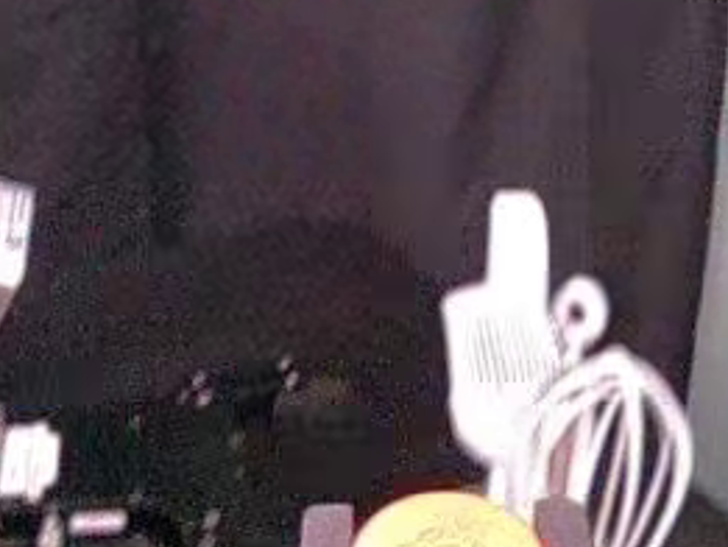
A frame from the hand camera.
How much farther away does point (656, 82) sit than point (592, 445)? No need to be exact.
59 centimeters.
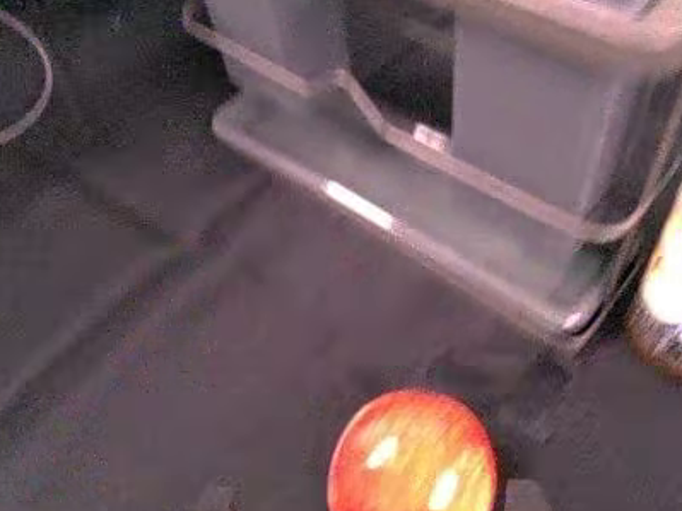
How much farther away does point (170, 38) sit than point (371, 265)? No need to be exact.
13 centimeters.
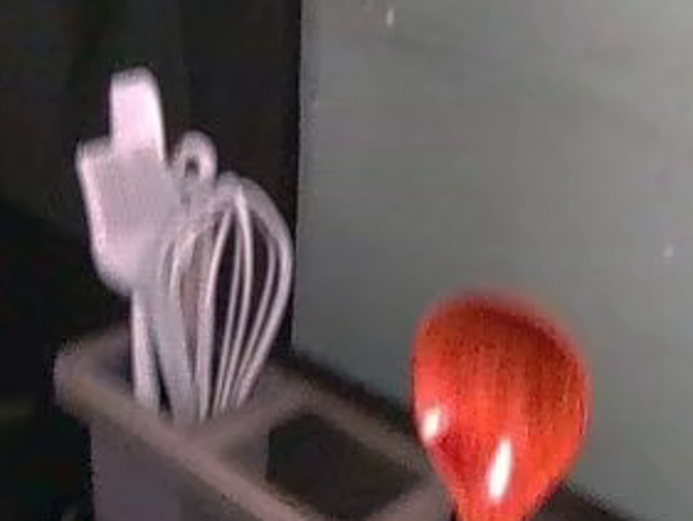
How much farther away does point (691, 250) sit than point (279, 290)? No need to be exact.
44 centimeters.
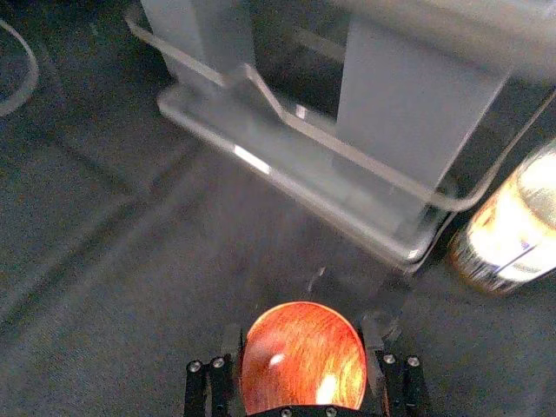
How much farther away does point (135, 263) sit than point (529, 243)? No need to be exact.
8 centimeters.
